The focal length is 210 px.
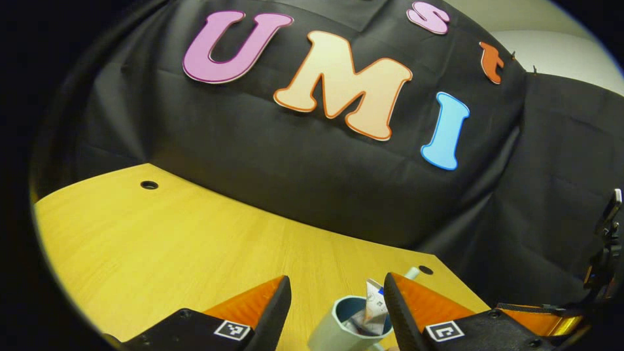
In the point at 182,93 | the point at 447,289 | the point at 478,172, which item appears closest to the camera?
the point at 447,289

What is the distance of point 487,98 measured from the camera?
1.896ft

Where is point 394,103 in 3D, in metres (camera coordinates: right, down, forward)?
(0.238, -0.252, 0.563)

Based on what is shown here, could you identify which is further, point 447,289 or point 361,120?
point 361,120

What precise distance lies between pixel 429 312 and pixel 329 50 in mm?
677

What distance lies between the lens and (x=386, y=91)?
55.5cm

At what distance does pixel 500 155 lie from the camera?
631mm

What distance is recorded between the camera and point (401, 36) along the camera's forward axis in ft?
1.683

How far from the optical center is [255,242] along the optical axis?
15.78 inches

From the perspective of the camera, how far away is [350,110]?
0.560m

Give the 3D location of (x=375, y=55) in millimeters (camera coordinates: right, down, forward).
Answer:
(180, -428, 534)

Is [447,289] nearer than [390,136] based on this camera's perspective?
Yes

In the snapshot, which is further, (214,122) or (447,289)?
(214,122)

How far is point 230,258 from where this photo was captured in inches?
12.52

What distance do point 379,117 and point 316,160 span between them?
0.762 ft

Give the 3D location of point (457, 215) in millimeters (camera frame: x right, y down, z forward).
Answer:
(564, 174, 662)

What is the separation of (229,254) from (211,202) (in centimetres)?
23.2

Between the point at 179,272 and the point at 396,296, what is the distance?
28.9cm

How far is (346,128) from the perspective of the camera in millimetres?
569

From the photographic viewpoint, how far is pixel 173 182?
521 mm

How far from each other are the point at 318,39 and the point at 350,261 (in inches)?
27.60

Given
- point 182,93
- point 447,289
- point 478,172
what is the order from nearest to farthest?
1. point 447,289
2. point 182,93
3. point 478,172

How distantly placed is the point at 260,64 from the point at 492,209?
1.103 m
